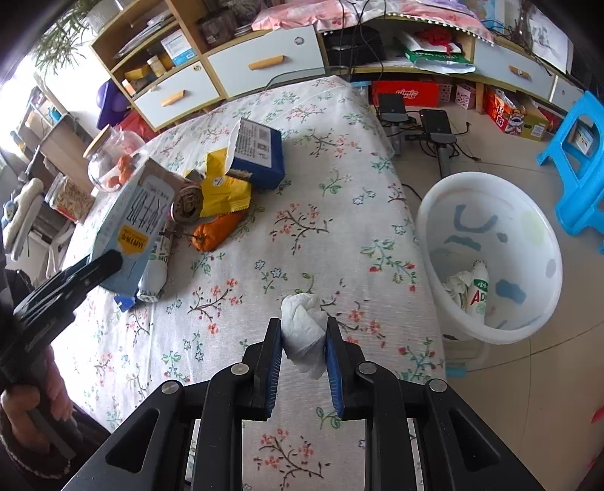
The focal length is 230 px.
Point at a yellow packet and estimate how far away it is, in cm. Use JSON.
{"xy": [225, 195], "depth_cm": 22.5}
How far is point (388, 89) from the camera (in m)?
0.65
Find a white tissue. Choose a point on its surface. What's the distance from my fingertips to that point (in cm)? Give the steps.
Where the fingertips would meet: pixel (305, 330), depth: about 12.9 cm
White tissue: pixel (302, 317), depth: about 10.6 cm
Forward = object depth - fingertip depth = 10.6 - 12.9 = -2.3 cm
Right of the fingertips: about -0.1 cm
Down from the fingertips: about -1.3 cm
Straight-line distance = sqrt(forward^2 + right^2 + down^2) = sqrt((-2.3)^2 + (-0.1)^2 + (-1.3)^2) = 2.6 cm
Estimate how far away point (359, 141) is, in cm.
23.8
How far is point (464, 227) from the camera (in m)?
0.28
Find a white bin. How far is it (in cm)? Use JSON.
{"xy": [475, 215], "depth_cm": 25.0}
